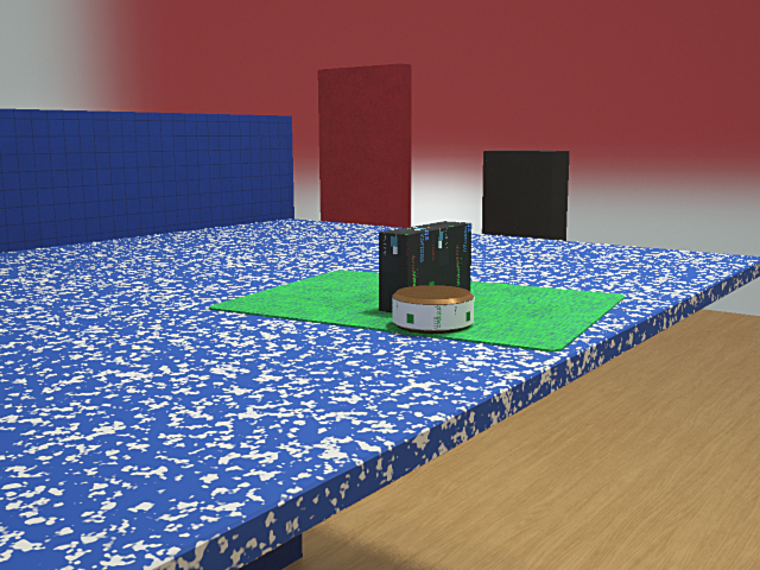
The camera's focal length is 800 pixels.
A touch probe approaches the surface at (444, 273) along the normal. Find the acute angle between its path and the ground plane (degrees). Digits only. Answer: 0
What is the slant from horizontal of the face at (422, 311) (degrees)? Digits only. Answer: 90
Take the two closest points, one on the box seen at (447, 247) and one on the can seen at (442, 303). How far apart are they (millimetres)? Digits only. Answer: 10
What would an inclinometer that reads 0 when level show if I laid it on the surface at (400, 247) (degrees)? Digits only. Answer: 90
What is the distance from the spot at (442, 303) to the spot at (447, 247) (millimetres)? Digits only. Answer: 160
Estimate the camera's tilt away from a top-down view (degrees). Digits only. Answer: 80
